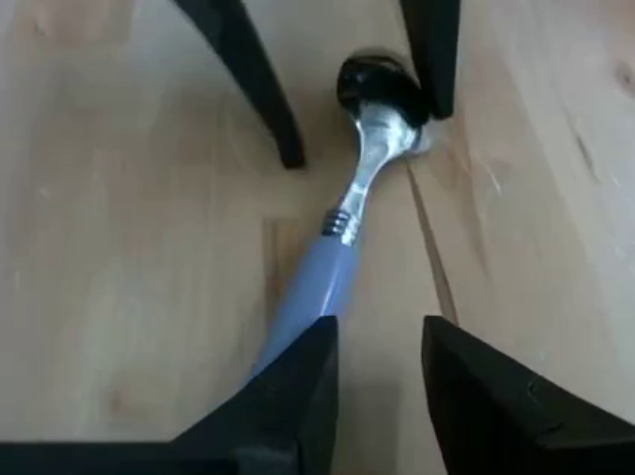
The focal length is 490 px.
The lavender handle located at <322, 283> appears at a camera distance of 11.5 centimeters.
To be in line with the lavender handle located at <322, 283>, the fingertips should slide 1.6 centimeters to the left.
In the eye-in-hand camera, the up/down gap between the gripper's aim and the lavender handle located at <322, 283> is 0.9 centimeters up.
